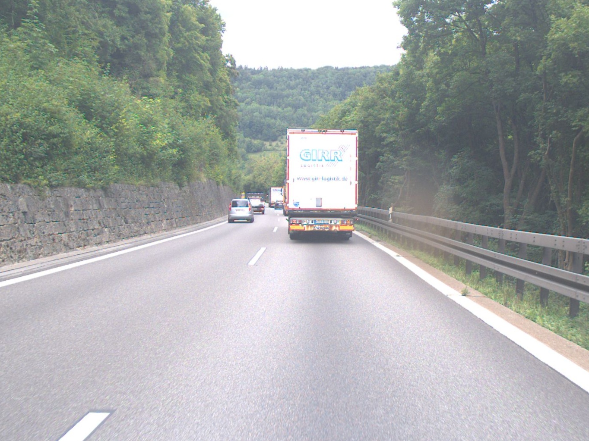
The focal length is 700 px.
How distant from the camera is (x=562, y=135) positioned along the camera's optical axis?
77.0 feet

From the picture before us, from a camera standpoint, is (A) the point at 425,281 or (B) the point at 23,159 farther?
(B) the point at 23,159

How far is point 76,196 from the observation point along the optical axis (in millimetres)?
20899

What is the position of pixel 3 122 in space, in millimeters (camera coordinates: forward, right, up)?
(16316, -6610, 2134)

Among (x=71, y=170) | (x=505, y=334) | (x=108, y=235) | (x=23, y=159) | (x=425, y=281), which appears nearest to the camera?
(x=505, y=334)

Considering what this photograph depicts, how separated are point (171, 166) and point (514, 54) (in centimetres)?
1850

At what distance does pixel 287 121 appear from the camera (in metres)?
24.1

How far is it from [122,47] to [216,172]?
1360 centimetres

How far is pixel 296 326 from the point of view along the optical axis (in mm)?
8706

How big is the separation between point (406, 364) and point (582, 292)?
3.18m

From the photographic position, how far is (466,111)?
38.0 meters

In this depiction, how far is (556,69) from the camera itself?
21247 millimetres

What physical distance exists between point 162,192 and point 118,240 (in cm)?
996

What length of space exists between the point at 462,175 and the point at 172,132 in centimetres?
1595

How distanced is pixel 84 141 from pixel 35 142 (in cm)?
439

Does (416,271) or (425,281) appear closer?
(425,281)

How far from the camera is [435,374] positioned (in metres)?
6.29

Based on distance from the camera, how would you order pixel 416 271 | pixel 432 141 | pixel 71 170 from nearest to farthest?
pixel 416 271 → pixel 71 170 → pixel 432 141

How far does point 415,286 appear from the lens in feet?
43.4

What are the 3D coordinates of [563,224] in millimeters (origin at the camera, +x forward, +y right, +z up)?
(23405, 9245, -130)

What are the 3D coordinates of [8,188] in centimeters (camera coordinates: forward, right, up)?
(1633, -648, 71)

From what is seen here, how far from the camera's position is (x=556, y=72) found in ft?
69.9

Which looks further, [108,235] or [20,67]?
[108,235]
